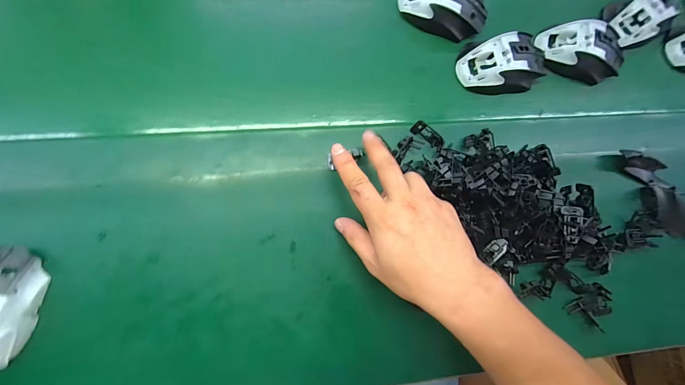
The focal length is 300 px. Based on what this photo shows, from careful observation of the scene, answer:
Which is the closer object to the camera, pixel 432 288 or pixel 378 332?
pixel 432 288

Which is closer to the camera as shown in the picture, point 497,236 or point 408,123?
point 497,236

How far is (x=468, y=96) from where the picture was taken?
0.394 metres

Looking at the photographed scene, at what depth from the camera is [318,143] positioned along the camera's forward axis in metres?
0.357

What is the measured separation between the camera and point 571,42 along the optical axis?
39.0cm

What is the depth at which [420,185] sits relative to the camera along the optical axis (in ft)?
0.999

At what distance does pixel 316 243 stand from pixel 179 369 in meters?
0.190

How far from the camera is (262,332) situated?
327 millimetres

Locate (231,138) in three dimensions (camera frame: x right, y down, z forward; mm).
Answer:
(-127, -62, 344)

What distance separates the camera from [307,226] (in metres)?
0.349

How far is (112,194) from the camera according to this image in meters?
0.334

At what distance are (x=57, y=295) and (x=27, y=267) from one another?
41mm

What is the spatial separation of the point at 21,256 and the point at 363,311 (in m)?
0.353

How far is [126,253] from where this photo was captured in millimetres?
328

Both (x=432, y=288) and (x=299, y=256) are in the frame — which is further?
(x=299, y=256)

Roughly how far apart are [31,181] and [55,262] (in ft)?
0.303

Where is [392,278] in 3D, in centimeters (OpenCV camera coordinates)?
(4.6, 7.9, 27.5)

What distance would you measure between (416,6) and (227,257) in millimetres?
387

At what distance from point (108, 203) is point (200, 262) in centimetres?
12.0

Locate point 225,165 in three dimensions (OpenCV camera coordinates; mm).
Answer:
(-133, -31, 344)

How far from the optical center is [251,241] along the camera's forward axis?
34.2 cm
